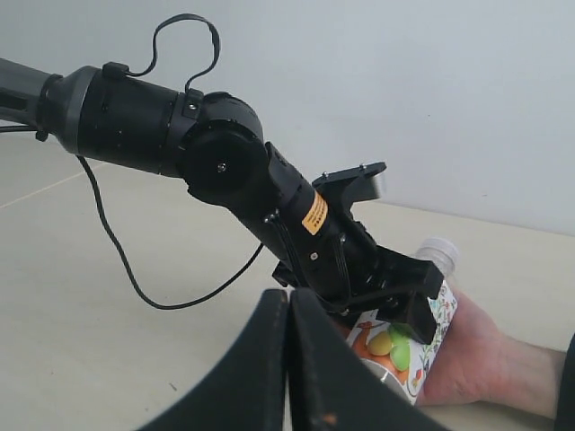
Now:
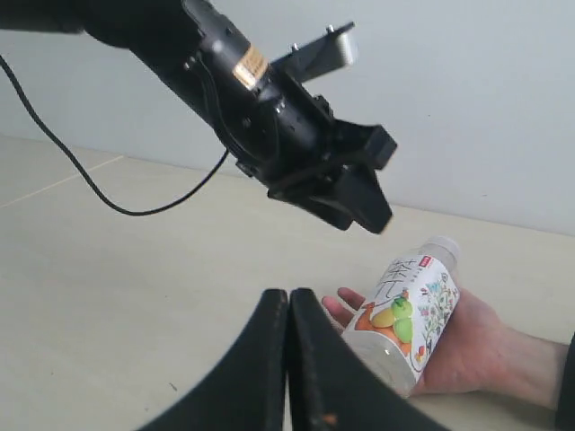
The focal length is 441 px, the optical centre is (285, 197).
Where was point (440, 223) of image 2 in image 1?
[439, 223]
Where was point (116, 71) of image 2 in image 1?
hidden
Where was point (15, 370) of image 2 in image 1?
[15, 370]
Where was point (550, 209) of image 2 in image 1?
[549, 210]
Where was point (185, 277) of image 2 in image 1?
[185, 278]
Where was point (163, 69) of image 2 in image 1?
moved
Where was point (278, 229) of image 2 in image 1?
hidden
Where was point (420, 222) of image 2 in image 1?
[420, 222]
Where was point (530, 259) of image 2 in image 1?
[529, 260]
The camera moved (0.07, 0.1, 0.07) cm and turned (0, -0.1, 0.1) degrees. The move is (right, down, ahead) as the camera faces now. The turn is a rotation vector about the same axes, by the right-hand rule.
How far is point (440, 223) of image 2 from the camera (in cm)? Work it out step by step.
Same point in image 1: (439, 223)
Lens distortion: small
Without the rotation = (439, 223) rotated by (0, 0.1, -0.1) degrees = (440, 223)
Disparity in x = 440 - 440 = 0 px, too small to triangulate
Depth ≈ 72.5 cm
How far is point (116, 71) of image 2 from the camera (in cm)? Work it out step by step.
Same point in image 1: hidden, so can't triangulate
Depth ≈ 99.1 cm
